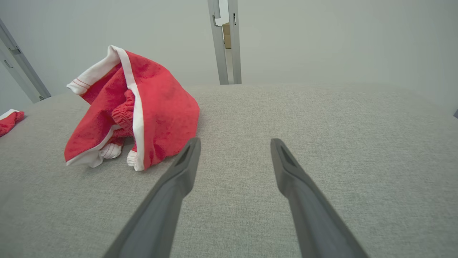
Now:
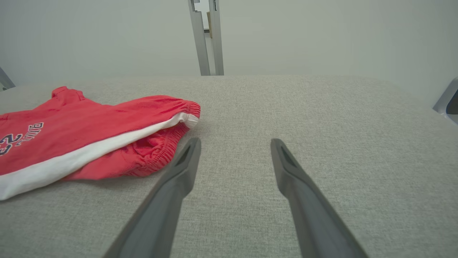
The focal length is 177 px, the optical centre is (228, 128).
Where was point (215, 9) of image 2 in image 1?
[235, 23]
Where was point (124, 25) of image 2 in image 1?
[151, 40]
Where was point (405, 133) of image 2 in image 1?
[421, 135]
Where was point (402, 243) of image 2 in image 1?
[416, 228]
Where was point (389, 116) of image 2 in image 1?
[404, 120]
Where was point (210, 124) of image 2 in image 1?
[237, 127]
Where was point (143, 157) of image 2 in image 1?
hidden
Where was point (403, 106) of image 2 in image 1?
[419, 111]
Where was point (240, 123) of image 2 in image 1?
[264, 126]
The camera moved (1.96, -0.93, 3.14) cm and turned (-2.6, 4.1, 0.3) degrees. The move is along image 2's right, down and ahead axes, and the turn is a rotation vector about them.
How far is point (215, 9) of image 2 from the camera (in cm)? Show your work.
In image 1: (235, 23)
Lens distortion: small
With the camera's turn undone = (235, 23) rotated by (2.6, -4.1, -0.3) degrees = (222, 12)
Parallax in x = 222 - 215 = 7 px, too small to triangulate
Depth by eye ≈ 57.2 cm
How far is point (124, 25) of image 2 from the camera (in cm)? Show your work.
In image 1: (151, 40)
Lens distortion: small
With the camera's turn undone = (151, 40) rotated by (2.6, -4.1, -0.3) degrees = (133, 27)
Parallax in x = 133 - 124 = 9 px, too small to triangulate
Depth by eye ≈ 62.4 cm
